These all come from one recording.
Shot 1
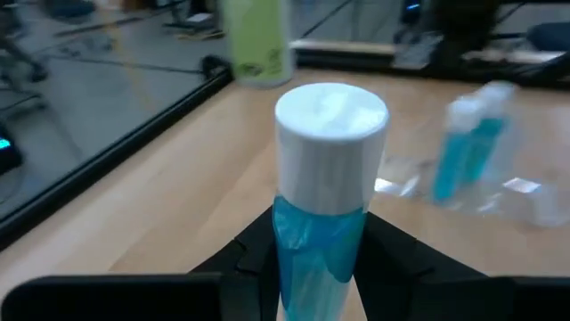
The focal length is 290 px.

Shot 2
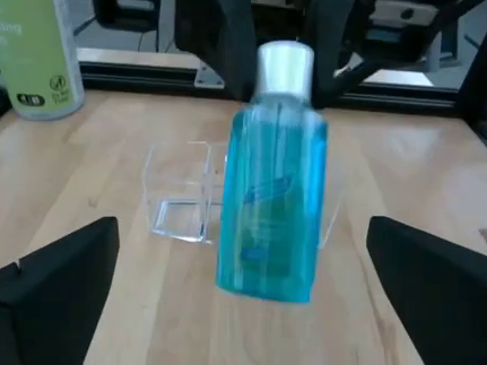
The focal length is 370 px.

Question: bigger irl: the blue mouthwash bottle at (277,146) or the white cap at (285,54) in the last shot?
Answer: The blue mouthwash bottle.

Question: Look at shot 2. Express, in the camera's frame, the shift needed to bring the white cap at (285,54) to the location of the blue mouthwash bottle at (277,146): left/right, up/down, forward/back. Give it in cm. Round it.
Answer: Left 0 cm, then down 3 cm, then back 1 cm.

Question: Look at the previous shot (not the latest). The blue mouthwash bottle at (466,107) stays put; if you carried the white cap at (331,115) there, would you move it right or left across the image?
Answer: Right.

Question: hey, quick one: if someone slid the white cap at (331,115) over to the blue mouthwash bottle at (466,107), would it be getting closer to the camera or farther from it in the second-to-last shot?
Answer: Farther.

